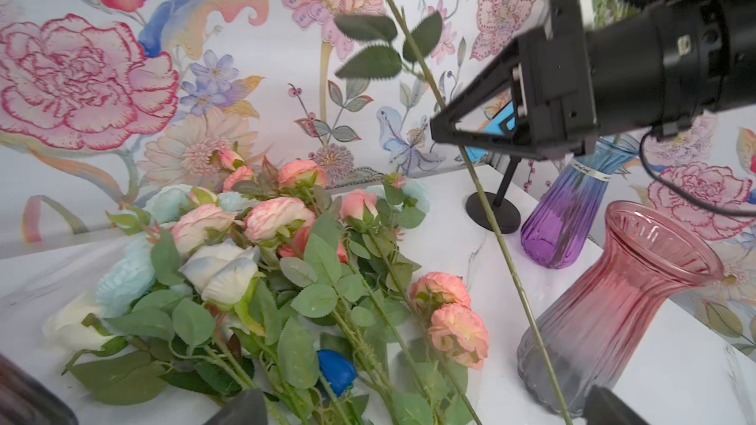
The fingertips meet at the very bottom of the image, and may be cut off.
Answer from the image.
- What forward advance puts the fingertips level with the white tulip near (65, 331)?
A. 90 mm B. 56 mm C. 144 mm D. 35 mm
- C
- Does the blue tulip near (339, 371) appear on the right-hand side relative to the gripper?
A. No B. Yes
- A
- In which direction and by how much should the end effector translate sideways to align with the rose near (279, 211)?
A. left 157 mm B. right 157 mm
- A
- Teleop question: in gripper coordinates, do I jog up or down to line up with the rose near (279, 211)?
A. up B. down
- B
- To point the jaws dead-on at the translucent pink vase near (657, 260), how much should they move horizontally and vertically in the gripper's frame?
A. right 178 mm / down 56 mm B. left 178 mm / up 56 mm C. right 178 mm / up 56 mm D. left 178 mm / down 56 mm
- A
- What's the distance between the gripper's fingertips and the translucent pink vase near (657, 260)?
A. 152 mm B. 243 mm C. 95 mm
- B
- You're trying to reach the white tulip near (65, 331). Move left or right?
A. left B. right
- A
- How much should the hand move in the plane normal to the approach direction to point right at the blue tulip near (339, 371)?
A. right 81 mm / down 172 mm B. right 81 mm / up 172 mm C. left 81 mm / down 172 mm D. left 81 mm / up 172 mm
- C
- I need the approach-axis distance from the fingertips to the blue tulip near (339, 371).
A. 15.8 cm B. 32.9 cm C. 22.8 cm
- A
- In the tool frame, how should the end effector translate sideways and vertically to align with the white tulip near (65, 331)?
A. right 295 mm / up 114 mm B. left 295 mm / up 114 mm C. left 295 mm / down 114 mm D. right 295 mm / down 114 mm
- C
